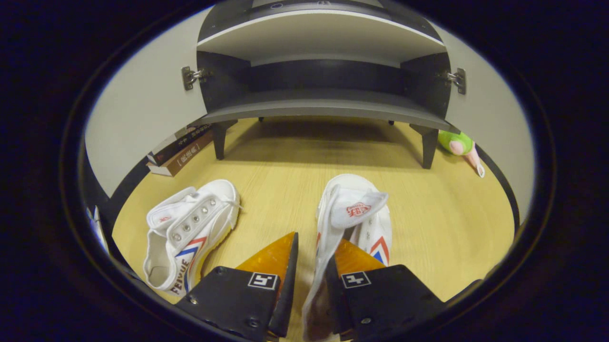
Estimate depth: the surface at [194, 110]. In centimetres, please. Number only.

20.0

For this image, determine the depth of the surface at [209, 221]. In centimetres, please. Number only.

14.3

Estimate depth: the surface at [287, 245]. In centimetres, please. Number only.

12.2

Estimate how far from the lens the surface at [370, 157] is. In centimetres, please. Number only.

29.1

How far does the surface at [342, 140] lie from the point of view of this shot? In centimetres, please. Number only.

34.7

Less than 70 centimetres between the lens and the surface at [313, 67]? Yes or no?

Yes

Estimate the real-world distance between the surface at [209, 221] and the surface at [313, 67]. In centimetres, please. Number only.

48.1

